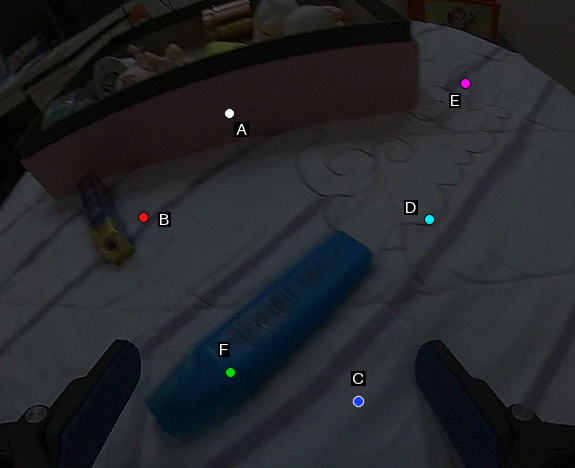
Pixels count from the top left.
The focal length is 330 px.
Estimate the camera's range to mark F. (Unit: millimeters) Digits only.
101
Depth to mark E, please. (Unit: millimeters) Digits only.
192
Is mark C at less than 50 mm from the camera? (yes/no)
No.
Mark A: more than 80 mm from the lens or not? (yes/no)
Yes.
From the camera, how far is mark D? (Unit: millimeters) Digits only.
137
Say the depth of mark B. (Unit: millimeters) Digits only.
177
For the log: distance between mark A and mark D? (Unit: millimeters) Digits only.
126
